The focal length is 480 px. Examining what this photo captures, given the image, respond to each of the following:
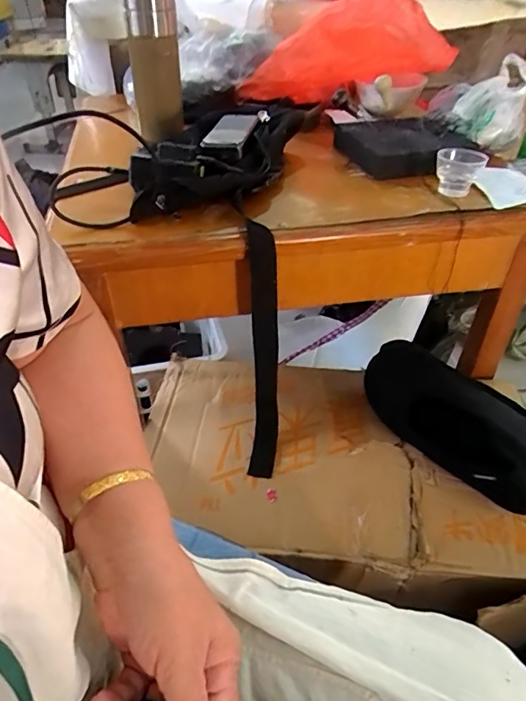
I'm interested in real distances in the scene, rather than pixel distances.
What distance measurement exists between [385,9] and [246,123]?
0.29 m

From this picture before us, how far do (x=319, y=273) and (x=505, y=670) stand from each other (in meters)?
0.40

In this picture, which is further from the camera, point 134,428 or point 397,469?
point 397,469

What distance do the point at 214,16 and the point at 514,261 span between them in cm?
66.9

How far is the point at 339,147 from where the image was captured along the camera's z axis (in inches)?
27.87

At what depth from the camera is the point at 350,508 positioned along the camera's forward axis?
0.58m

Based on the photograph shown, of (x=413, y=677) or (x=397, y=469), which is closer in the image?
(x=413, y=677)

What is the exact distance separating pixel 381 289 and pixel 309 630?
39.8 cm

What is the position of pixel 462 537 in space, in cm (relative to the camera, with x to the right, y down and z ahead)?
(23.0, 21.5, 55.6)

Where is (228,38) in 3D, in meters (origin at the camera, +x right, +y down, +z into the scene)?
(-0.058, -0.518, 0.802)

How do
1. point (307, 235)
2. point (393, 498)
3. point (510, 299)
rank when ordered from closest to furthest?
1. point (307, 235)
2. point (393, 498)
3. point (510, 299)

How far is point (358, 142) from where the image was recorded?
0.64 metres

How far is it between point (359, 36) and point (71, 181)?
1.554 ft

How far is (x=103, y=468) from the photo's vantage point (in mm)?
312

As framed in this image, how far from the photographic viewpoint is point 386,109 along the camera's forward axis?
0.71 meters

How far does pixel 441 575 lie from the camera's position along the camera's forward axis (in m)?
0.54

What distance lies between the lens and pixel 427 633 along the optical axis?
0.35 m

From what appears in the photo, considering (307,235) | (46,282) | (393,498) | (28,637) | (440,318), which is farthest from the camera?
(440,318)

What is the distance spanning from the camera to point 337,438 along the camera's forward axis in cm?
64.2

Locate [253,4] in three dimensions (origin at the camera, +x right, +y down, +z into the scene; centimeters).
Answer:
(-1.6, -59.6, 83.2)

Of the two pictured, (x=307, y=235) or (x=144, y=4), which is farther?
(x=144, y=4)

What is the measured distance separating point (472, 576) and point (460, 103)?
59.1 centimetres

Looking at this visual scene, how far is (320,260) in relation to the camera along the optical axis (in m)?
0.55
